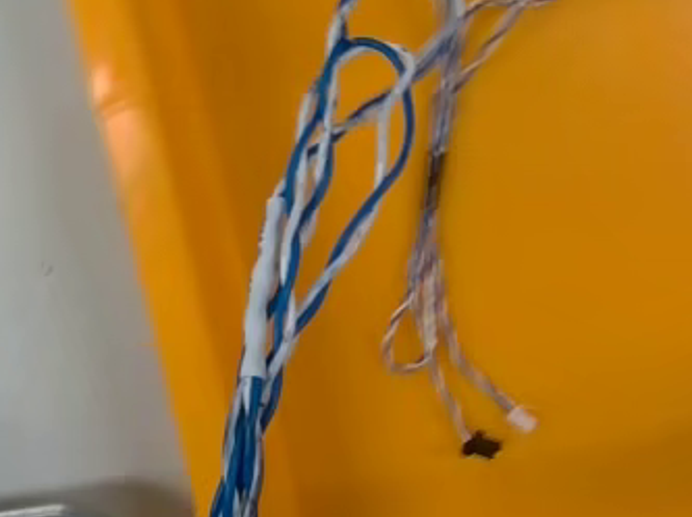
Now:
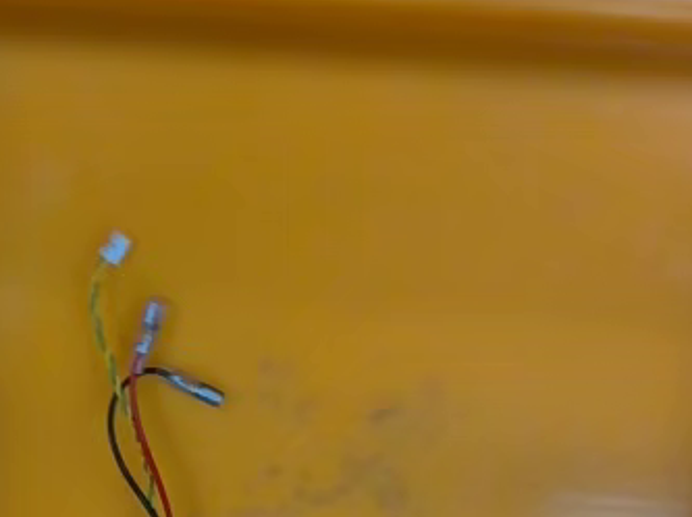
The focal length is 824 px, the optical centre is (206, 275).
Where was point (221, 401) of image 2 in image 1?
out of view
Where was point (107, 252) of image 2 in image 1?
out of view
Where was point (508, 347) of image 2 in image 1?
out of view
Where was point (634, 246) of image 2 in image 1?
out of view
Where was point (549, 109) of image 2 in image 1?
out of view
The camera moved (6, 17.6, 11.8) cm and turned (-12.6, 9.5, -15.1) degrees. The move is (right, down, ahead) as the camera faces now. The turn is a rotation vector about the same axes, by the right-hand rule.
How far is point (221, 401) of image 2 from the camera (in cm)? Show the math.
Same point in image 1: out of view, so can't triangulate
Depth by eye ≈ 24.9 cm
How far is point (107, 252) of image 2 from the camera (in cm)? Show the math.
Same point in image 1: out of view, so can't triangulate
Depth by eye ≈ 23.6 cm
